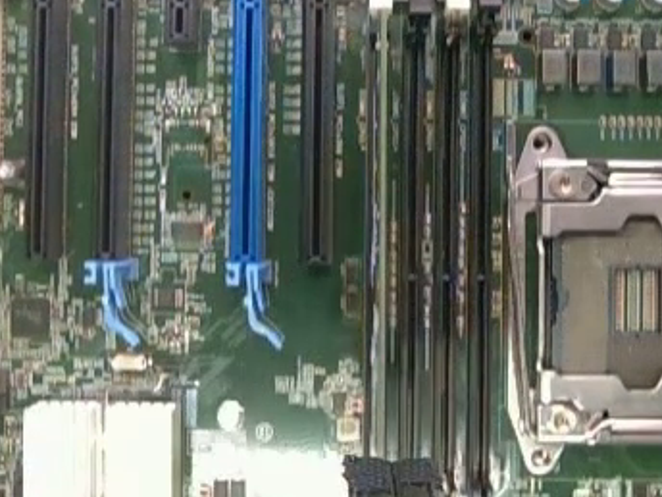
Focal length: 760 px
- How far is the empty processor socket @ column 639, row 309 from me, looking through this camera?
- From where the picture was taken, the empty processor socket @ column 639, row 309 is about 228 millimetres away.
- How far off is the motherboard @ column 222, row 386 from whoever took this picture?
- From the viewpoint of this photo, the motherboard @ column 222, row 386 is 236 millimetres away.
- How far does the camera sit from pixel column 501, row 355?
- Looking through the camera, pixel column 501, row 355 is about 231 millimetres away.
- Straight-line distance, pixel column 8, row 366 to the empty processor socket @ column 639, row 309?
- In the real scene, pixel column 8, row 366 and the empty processor socket @ column 639, row 309 are separated by 195 millimetres, point to point.
